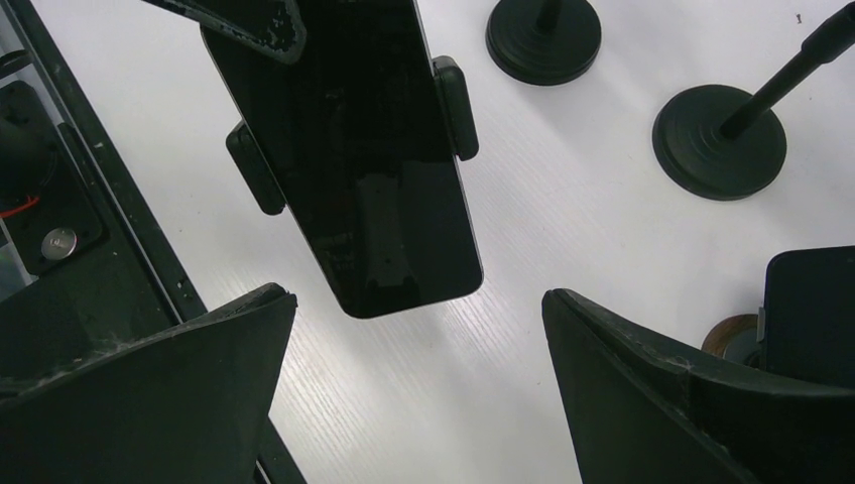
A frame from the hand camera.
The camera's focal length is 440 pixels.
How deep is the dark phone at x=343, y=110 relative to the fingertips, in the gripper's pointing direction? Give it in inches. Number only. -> 2.0
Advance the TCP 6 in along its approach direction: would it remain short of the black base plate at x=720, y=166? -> yes
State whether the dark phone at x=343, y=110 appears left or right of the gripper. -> left
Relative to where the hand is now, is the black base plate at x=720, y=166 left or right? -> right
